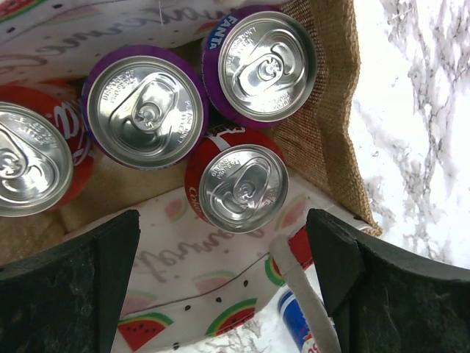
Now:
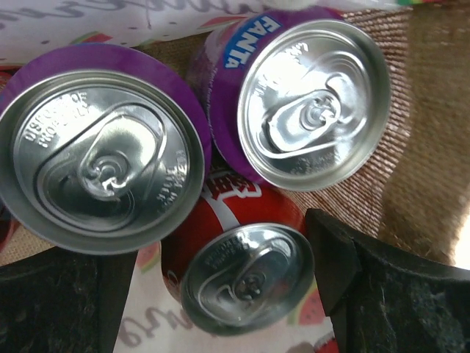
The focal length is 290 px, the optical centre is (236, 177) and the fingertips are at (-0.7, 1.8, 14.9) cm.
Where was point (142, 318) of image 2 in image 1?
[175, 249]
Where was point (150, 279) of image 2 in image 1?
[177, 225]
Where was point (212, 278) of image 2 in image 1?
[218, 187]
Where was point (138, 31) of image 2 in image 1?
[154, 41]
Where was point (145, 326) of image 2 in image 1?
[178, 253]
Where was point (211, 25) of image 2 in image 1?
[202, 30]
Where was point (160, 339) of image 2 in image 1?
[189, 260]
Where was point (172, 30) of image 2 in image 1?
[177, 37]
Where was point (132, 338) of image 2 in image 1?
[170, 261]
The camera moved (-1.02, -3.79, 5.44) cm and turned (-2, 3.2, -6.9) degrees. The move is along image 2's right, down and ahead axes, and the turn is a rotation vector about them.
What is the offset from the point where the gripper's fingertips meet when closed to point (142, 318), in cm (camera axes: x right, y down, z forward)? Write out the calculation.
In image 1: (175, 249)
Lens distortion: small
With the camera's turn undone = (175, 249) rotated by (2, -3.2, 6.9) degrees = (151, 230)
Disparity in y = 230 - 318 = -88 px
Pixels from centre = 230 - 177 = 53 px
Depth = (focal length * move down - pixels from centre * move ahead) / disparity = (290 * (-3.79) - 53 * 5.44) / (-88) = (-1099.1 - 288.32) / (-88) = -1387.42 / (-88) = 15.8 cm
Right of the camera = (x - centre x) * depth / focal length = (142 - 236) * 15.8 / 290 = -5.1 cm
Down from the camera = (y - centre y) * depth / focal length = (318 - 177) * 15.8 / 290 = 7.7 cm
From the fingertips = (right, down, depth) - fingertips = (-5.1, 7.7, 15.8) - (-0.7, 1.8, 14.9) = (-4.4, 5.9, 0.9) cm
Between the fingers? no
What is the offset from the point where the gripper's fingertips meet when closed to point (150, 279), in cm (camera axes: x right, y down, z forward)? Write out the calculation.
In image 1: (177, 225)
Lens distortion: small
With the camera's turn undone = (177, 225) rotated by (2, -3.2, 6.9) degrees = (155, 207)
Disparity in y = 207 - 279 = -72 px
Pixels from centre = 207 - 177 = 30 px
Depth = (focal length * move down - pixels from centre * move ahead) / disparity = (290 * (-3.79) - 30 * 5.44) / (-72) = (-1099.1 - 163.2) / (-72) = -1262.3 / (-72) = 17.5 cm
Right of the camera = (x - centre x) * depth / focal length = (150 - 236) * 17.5 / 290 = -5.2 cm
Down from the camera = (y - centre y) * depth / focal length = (279 - 177) * 17.5 / 290 = 6.2 cm
From the fingertips = (right, down, depth) - fingertips = (-5.2, 6.2, 17.5) - (-0.7, 1.8, 14.9) = (-4.5, 4.4, 2.6) cm
Between the fingers? no
